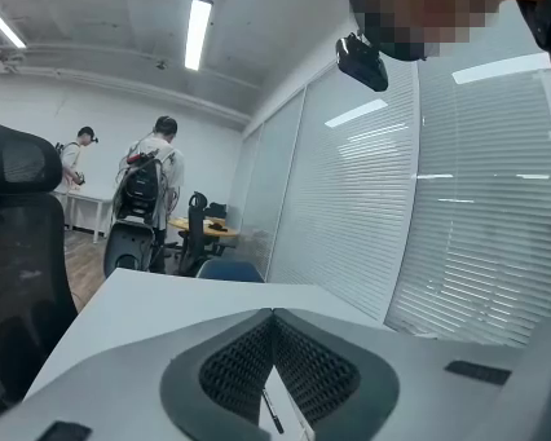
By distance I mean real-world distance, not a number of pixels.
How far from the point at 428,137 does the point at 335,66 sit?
3.634ft

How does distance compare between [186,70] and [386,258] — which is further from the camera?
[186,70]

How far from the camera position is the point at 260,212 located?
2.12 m

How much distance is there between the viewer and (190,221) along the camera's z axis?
1.74 m

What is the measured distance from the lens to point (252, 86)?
8.802 feet

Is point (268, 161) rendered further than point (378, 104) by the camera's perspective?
Yes

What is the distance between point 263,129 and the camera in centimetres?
257.0

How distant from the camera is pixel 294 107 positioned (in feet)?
5.90

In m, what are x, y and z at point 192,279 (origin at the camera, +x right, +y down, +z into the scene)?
(-0.359, 0.259, 0.786)

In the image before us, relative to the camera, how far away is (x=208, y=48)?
2457mm

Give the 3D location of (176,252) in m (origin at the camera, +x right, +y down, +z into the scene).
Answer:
(-1.580, 0.527, 2.903)

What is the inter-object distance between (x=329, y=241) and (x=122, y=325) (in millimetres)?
1007

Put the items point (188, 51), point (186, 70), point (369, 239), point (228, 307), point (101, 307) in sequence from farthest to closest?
1. point (186, 70)
2. point (188, 51)
3. point (369, 239)
4. point (228, 307)
5. point (101, 307)

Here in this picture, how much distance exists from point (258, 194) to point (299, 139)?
0.89m

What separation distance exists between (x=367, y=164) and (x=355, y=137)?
220 mm

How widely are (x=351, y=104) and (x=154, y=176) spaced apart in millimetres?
1326

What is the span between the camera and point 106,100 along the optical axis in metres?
2.49

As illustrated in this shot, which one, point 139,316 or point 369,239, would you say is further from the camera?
point 369,239

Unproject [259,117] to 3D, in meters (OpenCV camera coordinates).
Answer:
(-0.252, -1.620, 2.807)

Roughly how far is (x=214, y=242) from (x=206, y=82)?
302.5cm

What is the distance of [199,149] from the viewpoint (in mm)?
3431

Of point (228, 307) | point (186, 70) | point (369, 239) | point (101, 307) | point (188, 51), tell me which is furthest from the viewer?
point (186, 70)

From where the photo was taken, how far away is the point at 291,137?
173.7 cm
